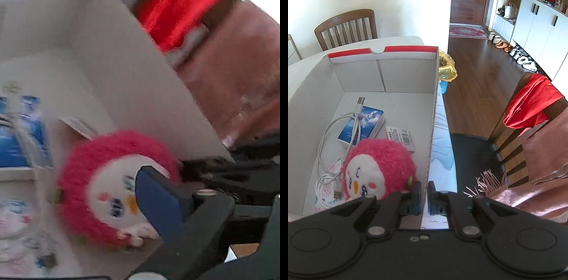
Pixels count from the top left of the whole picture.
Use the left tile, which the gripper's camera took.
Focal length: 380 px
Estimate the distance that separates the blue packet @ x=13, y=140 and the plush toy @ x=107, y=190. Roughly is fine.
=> about 10 cm
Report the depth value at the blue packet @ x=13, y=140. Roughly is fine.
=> about 31 cm
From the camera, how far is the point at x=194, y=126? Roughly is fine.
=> about 32 cm
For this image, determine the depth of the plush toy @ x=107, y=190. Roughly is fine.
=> about 29 cm
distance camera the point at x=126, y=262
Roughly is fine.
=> about 32 cm
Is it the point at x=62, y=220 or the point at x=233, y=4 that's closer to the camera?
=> the point at x=62, y=220
